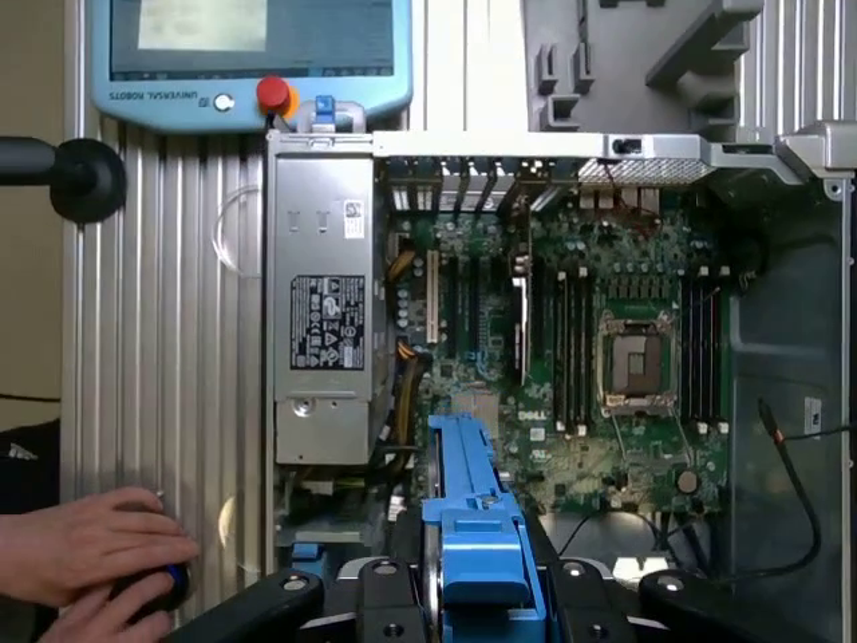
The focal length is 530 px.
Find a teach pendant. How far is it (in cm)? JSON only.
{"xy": [256, 55], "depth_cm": 48.8}
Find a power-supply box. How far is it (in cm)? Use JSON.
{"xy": [323, 308], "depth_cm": 35.8}
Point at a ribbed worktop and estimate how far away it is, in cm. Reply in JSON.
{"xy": [162, 336], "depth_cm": 53.0}
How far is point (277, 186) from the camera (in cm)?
35.6
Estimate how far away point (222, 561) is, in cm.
52.7
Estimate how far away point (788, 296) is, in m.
0.423
